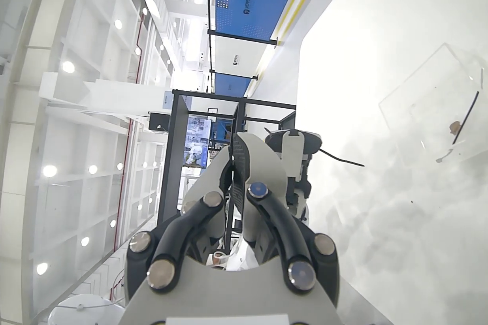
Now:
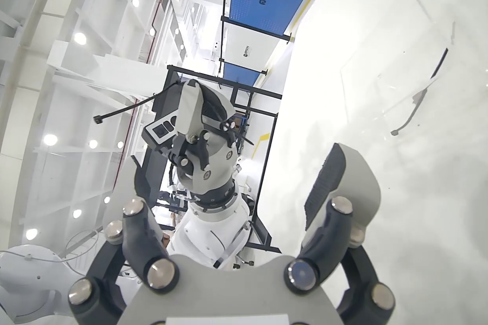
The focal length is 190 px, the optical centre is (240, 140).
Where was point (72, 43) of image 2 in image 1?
[61, 72]
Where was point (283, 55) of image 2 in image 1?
[272, 59]
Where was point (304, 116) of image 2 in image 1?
[329, 134]
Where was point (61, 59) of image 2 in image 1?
[53, 90]
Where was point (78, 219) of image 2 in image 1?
[86, 247]
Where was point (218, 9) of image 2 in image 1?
[200, 21]
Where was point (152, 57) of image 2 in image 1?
[141, 76]
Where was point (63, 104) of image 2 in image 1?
[58, 135]
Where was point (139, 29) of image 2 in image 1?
[125, 49]
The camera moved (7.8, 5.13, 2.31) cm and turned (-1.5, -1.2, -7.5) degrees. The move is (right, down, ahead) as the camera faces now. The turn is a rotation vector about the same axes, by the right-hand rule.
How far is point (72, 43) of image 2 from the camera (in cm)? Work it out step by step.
Match in image 1: (61, 72)
Lens distortion: too large to triangulate
Estimated depth ≈ 263.6 cm
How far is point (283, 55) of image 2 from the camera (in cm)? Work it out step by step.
Match in image 1: (272, 59)
Lens distortion: small
Corrected for the turn = (272, 59) rotated by (1.5, 1.2, 7.5) degrees = (287, 58)
Disparity in x = 287 - 283 = 4 px, too small to triangulate
Estimated depth ≈ 383.0 cm
